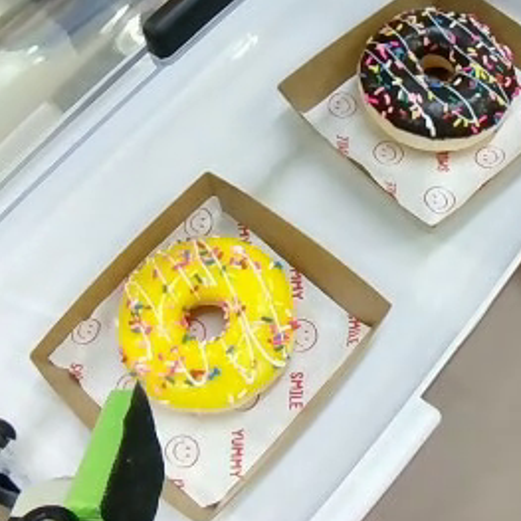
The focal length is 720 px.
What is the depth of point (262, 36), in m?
0.485
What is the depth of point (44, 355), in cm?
35.7
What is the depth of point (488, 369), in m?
0.364
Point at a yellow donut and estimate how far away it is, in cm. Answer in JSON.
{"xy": [189, 375], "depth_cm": 33.6}
